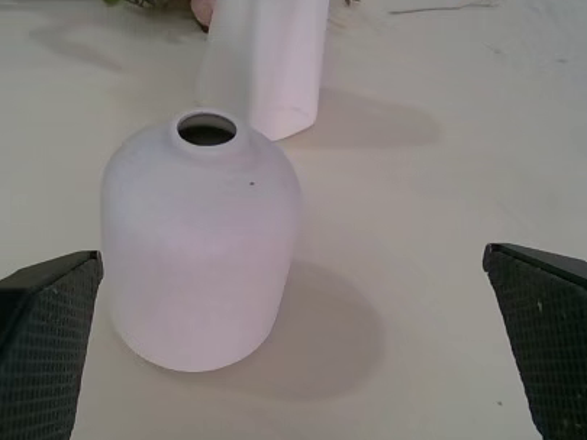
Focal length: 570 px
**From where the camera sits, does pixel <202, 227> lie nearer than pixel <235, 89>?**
yep

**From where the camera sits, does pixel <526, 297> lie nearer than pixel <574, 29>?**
yep

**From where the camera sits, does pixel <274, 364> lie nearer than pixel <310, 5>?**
yep

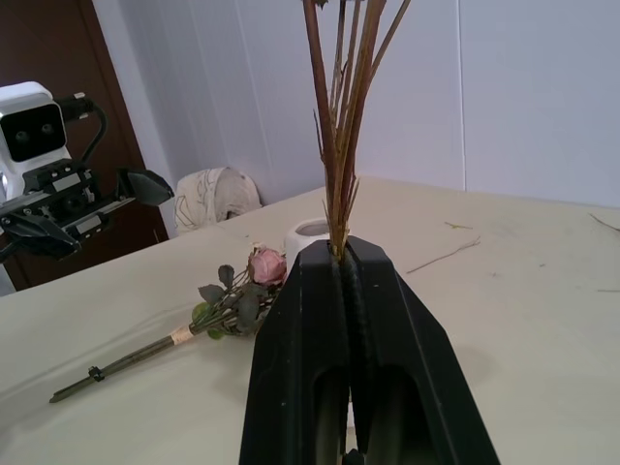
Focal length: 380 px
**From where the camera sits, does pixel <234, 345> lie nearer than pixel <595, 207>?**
yep

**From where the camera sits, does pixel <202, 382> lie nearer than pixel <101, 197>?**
nope

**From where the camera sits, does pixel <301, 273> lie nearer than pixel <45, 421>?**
yep

